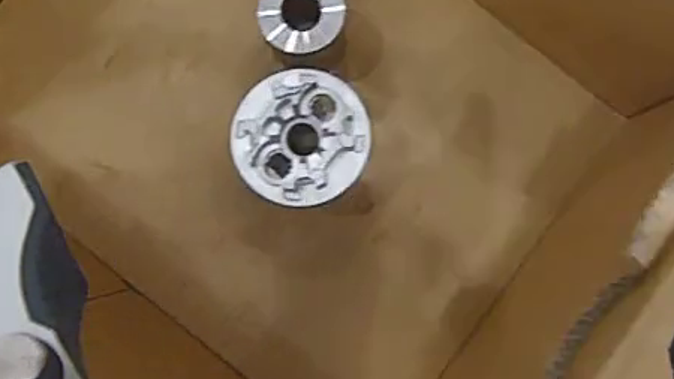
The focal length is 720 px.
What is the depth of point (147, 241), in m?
0.343
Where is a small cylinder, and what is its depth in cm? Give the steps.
Position in the image: (300, 6)
Opposite edges: (258, 17), (346, 17)
Span in pixels = 346 - 258 = 88 px
Physical span ≈ 3.9 cm
Depth = focal length * physical span / span in pixels = 720 * 3.9 / 88 = 31.9 cm
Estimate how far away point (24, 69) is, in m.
0.353
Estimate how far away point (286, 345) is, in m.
0.339
